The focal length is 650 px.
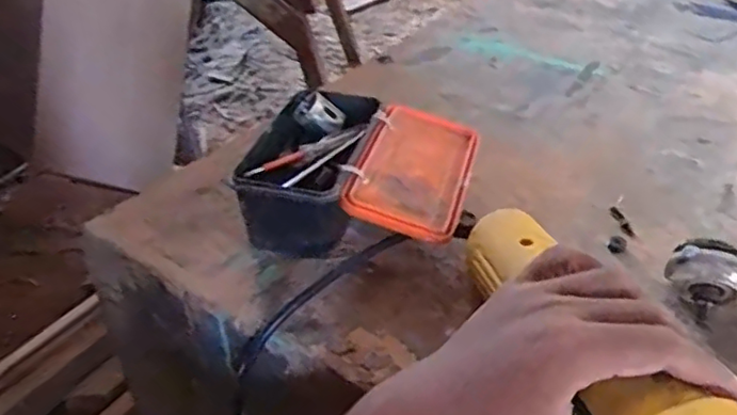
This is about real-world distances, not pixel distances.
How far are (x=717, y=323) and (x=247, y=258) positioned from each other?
1.061 feet

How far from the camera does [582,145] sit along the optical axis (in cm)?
59.6

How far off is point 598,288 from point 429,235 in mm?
125

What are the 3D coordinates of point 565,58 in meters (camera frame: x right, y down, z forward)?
(0.234, -0.176, 0.757)

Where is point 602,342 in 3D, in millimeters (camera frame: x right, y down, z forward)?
(108, 63, 295)

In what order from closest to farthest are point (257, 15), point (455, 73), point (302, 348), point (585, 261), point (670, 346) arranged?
point (670, 346)
point (585, 261)
point (302, 348)
point (455, 73)
point (257, 15)

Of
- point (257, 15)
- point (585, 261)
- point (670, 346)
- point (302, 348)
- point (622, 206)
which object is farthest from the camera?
point (257, 15)

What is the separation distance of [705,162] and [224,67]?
2231 mm

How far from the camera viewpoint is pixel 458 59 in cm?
75.0

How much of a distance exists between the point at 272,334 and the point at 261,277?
0.176 ft

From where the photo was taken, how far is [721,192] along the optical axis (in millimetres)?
536

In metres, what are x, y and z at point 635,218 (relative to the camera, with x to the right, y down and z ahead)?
(0.212, 0.008, 0.506)

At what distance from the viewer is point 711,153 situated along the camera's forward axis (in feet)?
1.92

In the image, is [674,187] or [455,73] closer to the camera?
[674,187]

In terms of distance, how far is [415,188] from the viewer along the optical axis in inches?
18.40

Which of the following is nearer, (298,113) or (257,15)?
(298,113)

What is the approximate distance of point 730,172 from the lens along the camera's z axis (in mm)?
559

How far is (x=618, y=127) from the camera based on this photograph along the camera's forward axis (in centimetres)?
62.1

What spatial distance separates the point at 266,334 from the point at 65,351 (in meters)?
1.02

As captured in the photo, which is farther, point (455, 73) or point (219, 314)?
point (455, 73)

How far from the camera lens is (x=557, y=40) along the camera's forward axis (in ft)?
2.61

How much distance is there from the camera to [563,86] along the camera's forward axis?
27.23 inches

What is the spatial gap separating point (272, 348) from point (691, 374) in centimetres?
24.4
